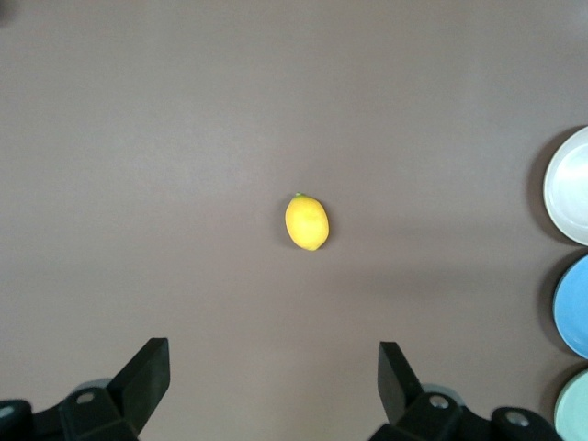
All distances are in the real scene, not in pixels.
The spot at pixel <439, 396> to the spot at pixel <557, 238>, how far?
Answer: 61 centimetres
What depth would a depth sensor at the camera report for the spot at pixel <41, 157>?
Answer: 59 centimetres
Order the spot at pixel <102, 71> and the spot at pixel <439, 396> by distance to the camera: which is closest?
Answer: the spot at pixel <439, 396>
